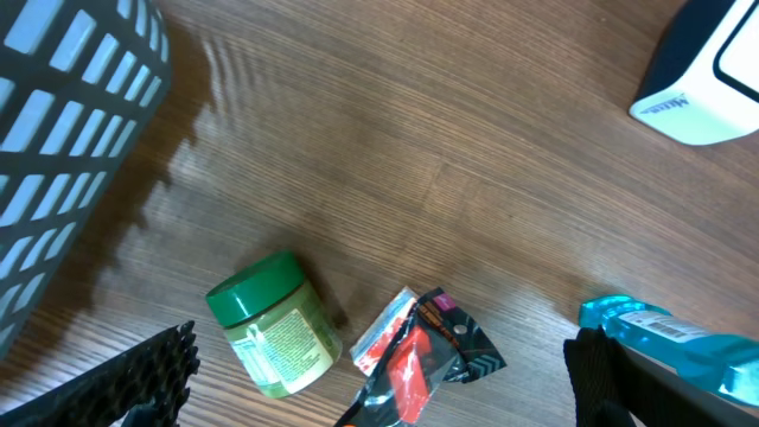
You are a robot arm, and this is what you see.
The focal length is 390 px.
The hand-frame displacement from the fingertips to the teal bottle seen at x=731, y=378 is 19.9 cm right, 10.6 cm down and 8.2 cm forward.
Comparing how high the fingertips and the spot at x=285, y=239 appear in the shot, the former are lower.
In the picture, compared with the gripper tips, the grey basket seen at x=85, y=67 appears higher.
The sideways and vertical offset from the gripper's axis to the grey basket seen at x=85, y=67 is 12.4 cm left and 5.7 cm up.
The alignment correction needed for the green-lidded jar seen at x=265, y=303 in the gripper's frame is 7.2 cm left and 8.4 cm down.
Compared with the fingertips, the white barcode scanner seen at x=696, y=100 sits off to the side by 25.0 cm right.
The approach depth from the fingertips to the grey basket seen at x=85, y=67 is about 10.1 cm.
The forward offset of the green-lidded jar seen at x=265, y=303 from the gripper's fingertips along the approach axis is 12.2 cm.
